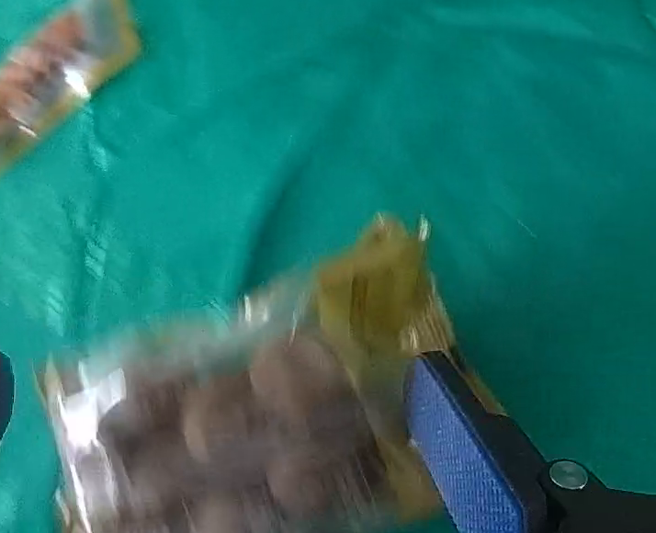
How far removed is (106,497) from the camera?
0.381 ft

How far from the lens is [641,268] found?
0.138m

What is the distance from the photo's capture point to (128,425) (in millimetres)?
118

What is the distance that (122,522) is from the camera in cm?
11.5

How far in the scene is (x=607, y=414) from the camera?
0.432 ft

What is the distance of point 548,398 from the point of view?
0.460ft

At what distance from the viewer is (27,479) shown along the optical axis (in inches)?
8.26

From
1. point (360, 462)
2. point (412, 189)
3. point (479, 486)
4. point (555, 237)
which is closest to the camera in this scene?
point (479, 486)

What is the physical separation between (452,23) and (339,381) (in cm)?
13.2

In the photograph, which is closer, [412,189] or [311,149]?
[412,189]

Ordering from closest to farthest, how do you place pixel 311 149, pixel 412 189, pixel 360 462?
1. pixel 360 462
2. pixel 412 189
3. pixel 311 149

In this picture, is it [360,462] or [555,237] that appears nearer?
[360,462]

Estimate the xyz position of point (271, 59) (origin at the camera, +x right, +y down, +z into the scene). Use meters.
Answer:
(-0.021, -0.084, 0.219)

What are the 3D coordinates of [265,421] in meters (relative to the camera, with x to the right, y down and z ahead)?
(-0.012, 0.033, 0.118)

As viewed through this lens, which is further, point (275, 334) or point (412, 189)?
point (412, 189)

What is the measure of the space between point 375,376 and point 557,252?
6.4cm

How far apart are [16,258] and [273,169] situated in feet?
0.503

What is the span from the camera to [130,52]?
0.260 meters

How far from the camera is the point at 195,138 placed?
225 millimetres

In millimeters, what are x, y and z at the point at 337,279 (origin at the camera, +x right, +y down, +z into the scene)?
(2, 3, 130)

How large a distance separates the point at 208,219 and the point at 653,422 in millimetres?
165

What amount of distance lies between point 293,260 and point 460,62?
0.286 feet

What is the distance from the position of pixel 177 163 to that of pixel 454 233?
12.0 cm
